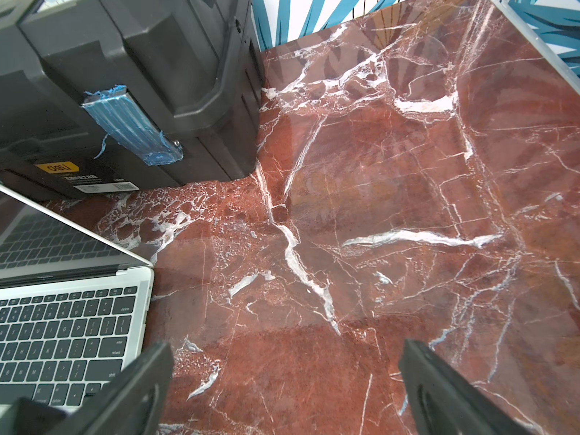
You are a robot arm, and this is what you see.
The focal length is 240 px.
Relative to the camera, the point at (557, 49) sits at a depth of 32.0 cm.
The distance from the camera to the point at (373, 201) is 24.9 cm.
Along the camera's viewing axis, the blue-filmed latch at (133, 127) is 20.1 cm out.
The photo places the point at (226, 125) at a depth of 22.2 cm.
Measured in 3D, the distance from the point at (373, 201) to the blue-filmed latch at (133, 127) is 22.8 cm.
